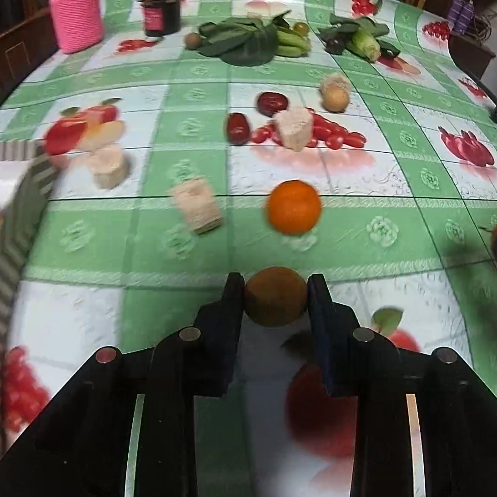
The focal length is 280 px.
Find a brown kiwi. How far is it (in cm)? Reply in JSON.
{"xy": [275, 296], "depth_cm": 10.4}
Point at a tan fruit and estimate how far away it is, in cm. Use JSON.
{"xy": [334, 99], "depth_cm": 22.7}
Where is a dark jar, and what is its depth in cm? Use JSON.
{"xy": [162, 14], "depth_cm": 29.3}
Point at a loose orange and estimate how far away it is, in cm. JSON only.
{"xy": [293, 206], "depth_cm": 14.6}
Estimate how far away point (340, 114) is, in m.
0.241
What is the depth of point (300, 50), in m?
0.298
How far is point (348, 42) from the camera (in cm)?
34.1
